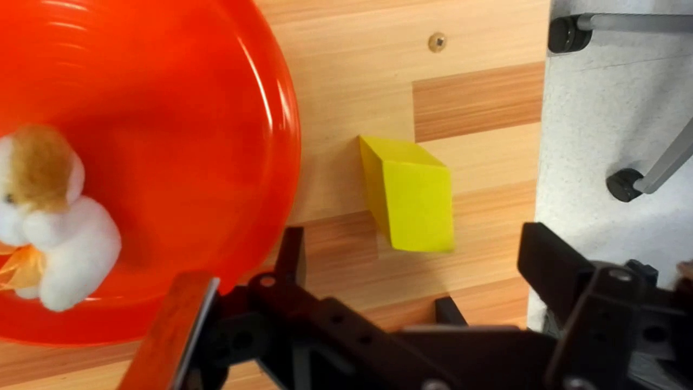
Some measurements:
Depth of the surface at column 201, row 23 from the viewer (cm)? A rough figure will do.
16
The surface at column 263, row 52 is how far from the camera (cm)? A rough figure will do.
16
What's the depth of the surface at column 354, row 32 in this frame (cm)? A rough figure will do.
17
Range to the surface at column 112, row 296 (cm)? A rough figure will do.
19
